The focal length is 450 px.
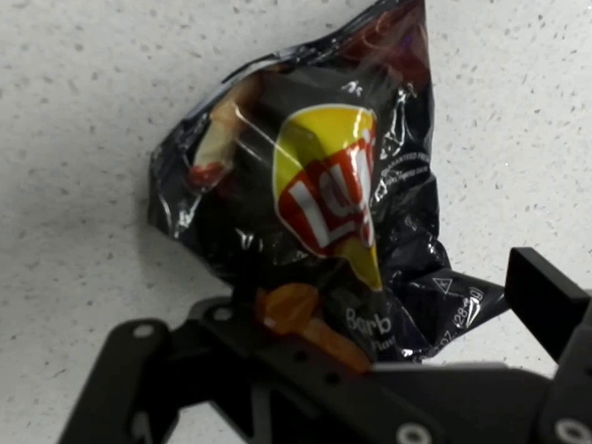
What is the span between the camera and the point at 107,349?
102mm

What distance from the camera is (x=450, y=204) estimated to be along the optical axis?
0.723ft

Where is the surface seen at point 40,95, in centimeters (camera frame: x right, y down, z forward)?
(-8.9, -4.4, 15.8)

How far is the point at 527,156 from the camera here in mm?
218

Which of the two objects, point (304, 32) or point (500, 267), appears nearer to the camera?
point (304, 32)

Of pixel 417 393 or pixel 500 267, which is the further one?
pixel 500 267

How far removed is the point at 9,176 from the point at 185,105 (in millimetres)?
68

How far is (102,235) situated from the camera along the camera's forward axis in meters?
0.18

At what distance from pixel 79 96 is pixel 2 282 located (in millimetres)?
82

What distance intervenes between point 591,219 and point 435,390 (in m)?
0.21

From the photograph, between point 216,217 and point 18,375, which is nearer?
point 216,217

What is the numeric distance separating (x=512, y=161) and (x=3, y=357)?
248 mm

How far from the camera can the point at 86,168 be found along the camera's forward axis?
173mm

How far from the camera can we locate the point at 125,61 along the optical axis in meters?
0.16

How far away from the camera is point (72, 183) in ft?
0.57

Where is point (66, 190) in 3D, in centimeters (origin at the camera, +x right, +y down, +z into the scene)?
(-8.8, -1.2, 17.4)

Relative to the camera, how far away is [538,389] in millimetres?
89
